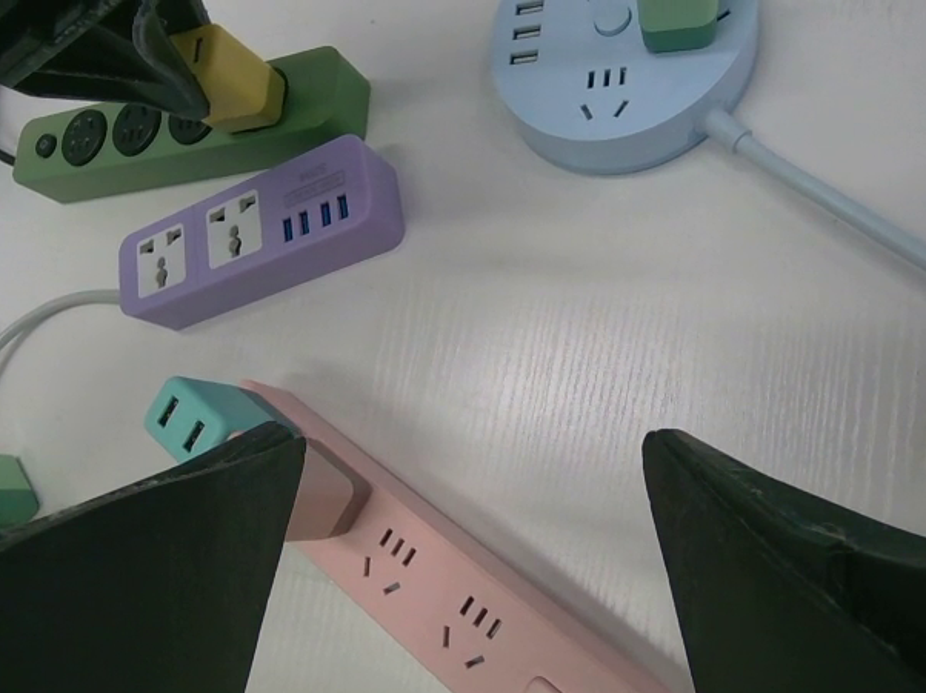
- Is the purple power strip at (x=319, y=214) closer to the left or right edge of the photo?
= left
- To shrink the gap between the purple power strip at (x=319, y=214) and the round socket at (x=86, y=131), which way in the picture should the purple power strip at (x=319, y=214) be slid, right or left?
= left
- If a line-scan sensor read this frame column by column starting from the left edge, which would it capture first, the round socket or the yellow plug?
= the round socket
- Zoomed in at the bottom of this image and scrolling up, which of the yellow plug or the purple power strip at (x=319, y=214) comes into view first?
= the purple power strip
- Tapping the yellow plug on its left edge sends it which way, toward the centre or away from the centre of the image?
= toward the centre
